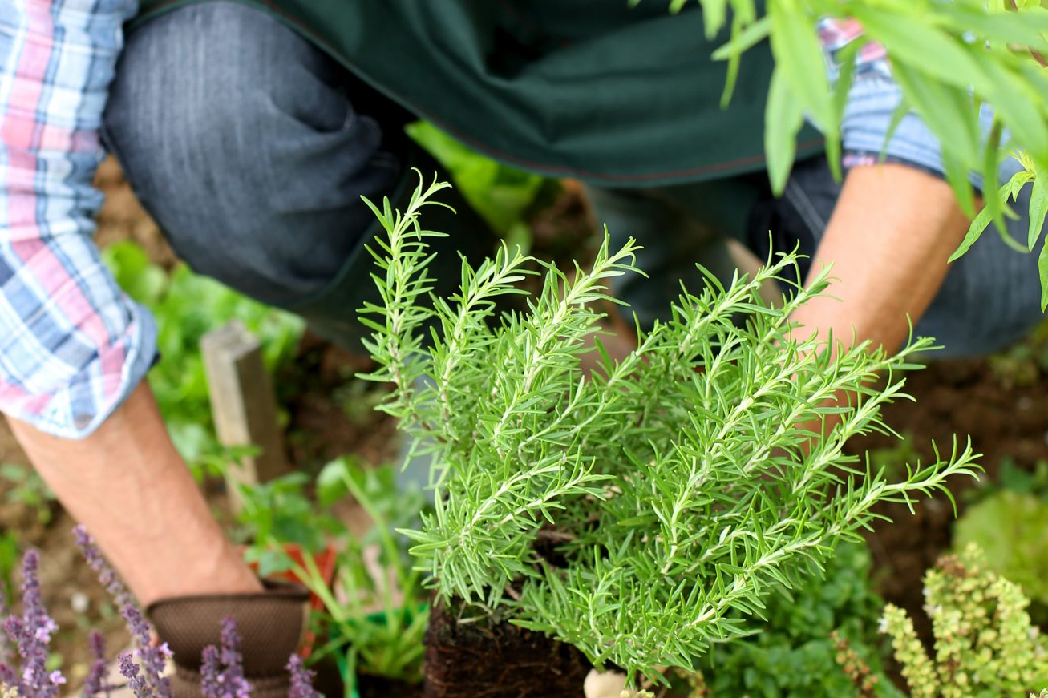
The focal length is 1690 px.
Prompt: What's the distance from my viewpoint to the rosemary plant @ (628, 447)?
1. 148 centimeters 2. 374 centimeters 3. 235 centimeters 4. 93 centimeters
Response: 4. 93 centimeters

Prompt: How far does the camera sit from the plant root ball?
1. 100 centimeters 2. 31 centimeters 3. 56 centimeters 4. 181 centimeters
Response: 1. 100 centimeters

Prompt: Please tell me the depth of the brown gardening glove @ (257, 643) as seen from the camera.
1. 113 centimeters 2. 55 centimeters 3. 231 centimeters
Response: 1. 113 centimeters

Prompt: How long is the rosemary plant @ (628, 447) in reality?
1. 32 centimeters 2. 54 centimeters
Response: 1. 32 centimeters

